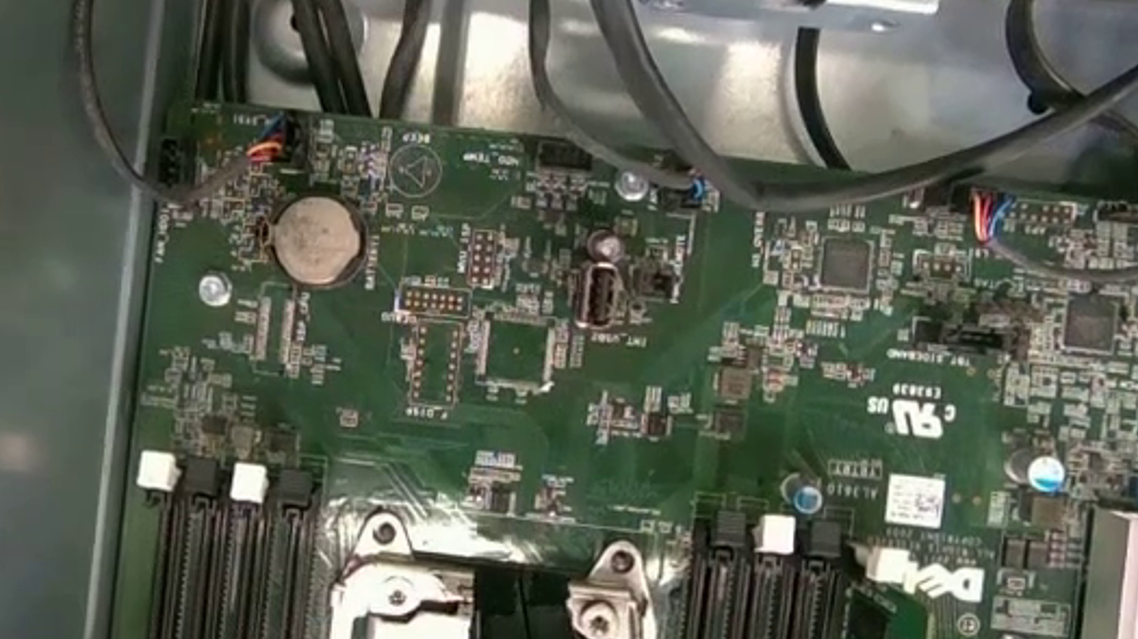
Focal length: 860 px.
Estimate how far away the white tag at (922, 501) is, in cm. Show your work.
True size ≈ 1.4 cm
Edge pixels: (886, 497), (945, 504)
Apparent size = √((945 − 886)² + (504 − 497)²) = 59 px
Distance from the camera = focal length × true size / apparent size = 860 × 1.4 / 59 = 20.4 cm
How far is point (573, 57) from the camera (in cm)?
21.4
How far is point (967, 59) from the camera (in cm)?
21.2
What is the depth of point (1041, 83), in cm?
18.6
